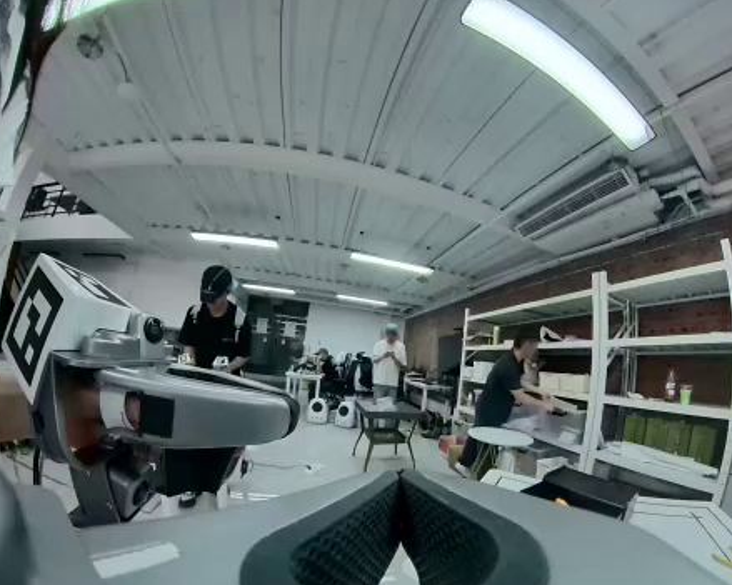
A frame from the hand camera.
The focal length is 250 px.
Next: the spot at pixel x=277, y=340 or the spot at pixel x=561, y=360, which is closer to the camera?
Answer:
The spot at pixel x=561, y=360
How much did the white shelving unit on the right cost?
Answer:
The price of the shelving unit cannot be determined from the photo.
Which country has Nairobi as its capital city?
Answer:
Nairobi is the capital city of Kenya.
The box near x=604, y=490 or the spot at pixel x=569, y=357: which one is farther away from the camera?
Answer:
The spot at pixel x=569, y=357
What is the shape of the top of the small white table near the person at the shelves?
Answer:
Round.
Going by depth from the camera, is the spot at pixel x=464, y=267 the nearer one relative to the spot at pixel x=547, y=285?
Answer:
No
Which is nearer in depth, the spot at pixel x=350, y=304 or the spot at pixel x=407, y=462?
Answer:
The spot at pixel x=407, y=462
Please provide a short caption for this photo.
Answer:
People working in a robotics workshop
